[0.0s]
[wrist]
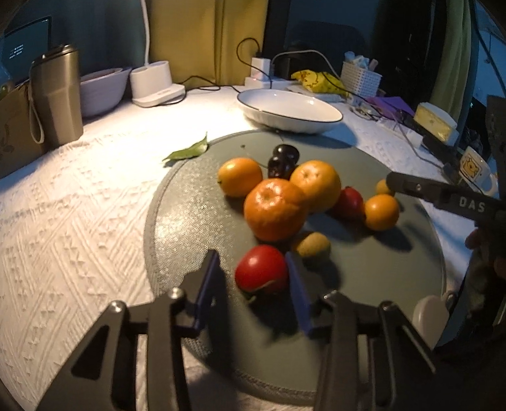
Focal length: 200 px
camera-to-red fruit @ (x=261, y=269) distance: 10.1cm.
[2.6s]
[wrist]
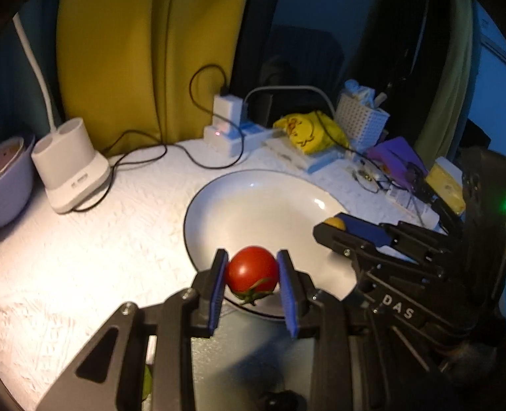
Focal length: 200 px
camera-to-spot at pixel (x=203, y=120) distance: 31.2cm.
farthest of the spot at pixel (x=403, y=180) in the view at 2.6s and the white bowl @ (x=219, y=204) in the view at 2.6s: The spot at pixel (x=403, y=180) in the view at 2.6s.
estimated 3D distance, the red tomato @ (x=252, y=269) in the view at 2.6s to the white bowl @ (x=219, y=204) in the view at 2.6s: 12.4cm.
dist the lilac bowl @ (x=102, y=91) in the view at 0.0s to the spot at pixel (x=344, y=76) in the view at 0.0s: 63.2cm.
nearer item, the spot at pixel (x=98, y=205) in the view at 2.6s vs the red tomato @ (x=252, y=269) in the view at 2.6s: The red tomato @ (x=252, y=269) in the view at 2.6s.
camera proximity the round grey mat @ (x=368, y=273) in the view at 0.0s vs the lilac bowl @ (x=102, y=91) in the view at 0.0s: The round grey mat.
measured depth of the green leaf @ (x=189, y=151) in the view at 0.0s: 21.5cm.
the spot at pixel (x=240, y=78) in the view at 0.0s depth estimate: 44.7cm.
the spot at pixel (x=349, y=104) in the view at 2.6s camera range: 37.3cm.
